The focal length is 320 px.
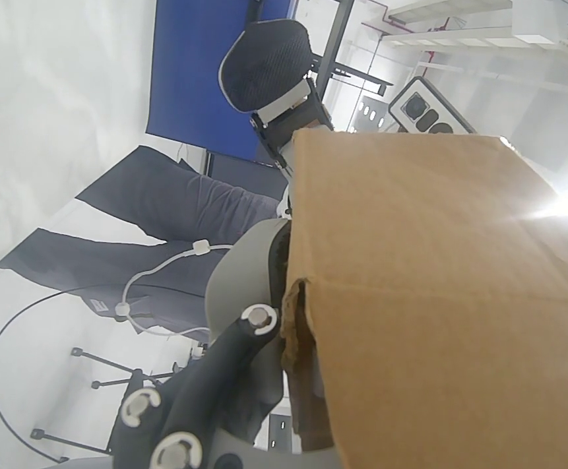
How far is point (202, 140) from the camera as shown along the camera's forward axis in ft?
1.954

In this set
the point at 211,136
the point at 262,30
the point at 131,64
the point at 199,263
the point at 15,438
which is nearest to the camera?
the point at 262,30

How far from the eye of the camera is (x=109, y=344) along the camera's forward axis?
7.684 ft

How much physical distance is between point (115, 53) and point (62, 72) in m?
0.107

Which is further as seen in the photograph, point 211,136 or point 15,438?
point 15,438

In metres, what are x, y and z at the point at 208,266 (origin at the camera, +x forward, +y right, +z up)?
(0.788, -0.187, -0.078)

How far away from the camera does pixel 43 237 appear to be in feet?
2.666

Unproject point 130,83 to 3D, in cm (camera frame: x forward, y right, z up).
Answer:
(43.3, -20.4, 20.1)

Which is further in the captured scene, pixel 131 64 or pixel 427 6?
pixel 427 6

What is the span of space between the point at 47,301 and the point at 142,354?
4.827 feet

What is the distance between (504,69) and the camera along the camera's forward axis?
5.530 m

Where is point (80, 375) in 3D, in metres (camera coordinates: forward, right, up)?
(2.020, -1.325, -0.917)

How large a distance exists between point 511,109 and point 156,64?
22.045 feet

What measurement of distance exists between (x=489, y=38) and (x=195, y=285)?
6908 mm

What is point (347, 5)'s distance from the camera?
1.544 meters

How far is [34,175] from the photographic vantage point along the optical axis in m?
0.279

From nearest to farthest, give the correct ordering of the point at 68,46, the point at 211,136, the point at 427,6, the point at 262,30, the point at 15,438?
the point at 262,30
the point at 68,46
the point at 211,136
the point at 15,438
the point at 427,6

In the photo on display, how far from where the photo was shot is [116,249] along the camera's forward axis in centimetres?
81.3

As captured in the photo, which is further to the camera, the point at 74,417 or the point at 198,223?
the point at 74,417

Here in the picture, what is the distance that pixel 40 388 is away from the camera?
63.02 inches

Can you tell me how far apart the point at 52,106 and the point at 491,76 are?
717.3 centimetres

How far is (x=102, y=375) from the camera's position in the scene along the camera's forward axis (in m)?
2.303

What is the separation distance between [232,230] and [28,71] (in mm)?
635
